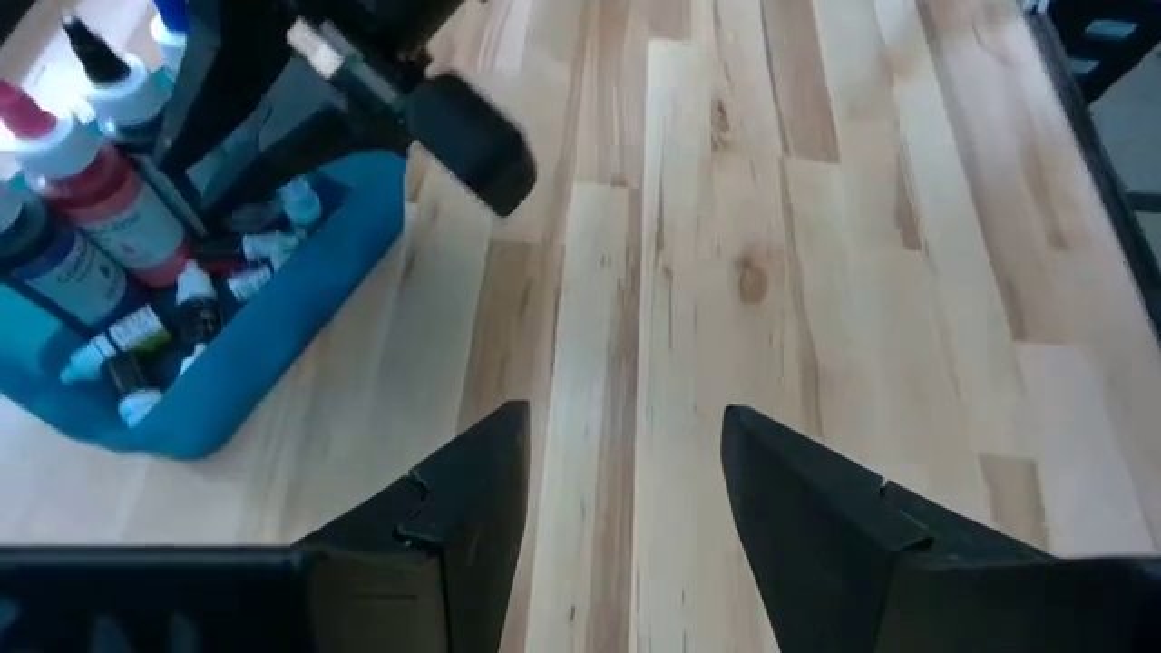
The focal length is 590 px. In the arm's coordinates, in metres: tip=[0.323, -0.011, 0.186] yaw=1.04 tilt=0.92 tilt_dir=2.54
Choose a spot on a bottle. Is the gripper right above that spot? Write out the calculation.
Bottle: pixel (82, 175)
Going straight down, the gripper lands at: (573, 595)
Error right in the picture ≈ -0.209 m
Error up in the picture ≈ 0.139 m
Picture right, in the arm's axes = (cos(yaw), sin(yaw)) = (cos(1.04), sin(1.04)) = (0.506, 0.862)
Picture up, in the arm's axes = (-sin(yaw), cos(yaw)) = (-0.862, 0.506)
Move = error right * picture right + error up * picture up = -0.209 * (0.506, 0.862) + 0.139 * (-0.862, 0.506) = (-0.226, -0.110) m
Goal = tip + move = (0.323, -0.011) + (-0.226, -0.110) = (0.097, -0.121) m
Distance to move = sqrt((-0.226)^2 + (-0.110)^2) = 0.251 m
Lined up (within 0.02 m)? 0.251 >= 0.02, so no
